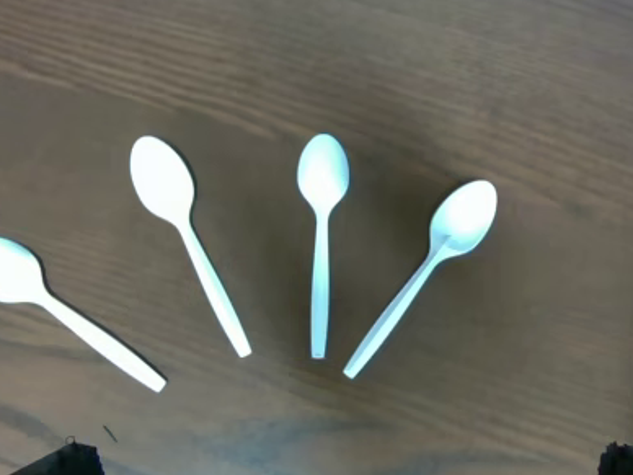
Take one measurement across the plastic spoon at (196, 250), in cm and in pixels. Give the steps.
Physical size ~ 16.9 cm
Endpoints: (140, 138), (248, 354)
Size in the image = sqrt((248 - 140)**2 + (354 - 138)**2) = 241 px
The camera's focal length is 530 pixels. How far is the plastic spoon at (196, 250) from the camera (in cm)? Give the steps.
Distance from the camera = focal length * physical size / size in the image = 530 * 16.9 / 241 = 37.2 cm
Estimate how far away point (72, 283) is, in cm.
35.2
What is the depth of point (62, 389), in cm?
33.3
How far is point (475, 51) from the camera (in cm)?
42.9
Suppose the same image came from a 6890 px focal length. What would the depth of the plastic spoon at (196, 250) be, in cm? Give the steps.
Distance from the camera = focal length * physical size / size in the image = 6890 * 16.9 / 241 = 483.2 cm
